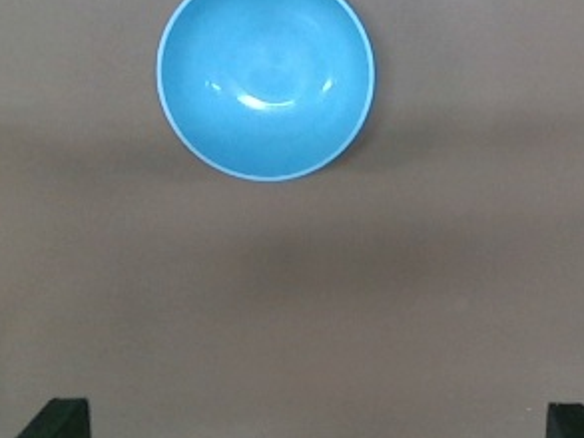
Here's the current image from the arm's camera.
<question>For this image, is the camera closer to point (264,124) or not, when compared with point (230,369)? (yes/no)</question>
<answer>Yes.</answer>
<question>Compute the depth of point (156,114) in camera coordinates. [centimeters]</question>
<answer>54</answer>
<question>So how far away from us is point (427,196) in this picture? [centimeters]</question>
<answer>54</answer>
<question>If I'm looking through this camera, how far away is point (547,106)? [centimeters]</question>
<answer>52</answer>
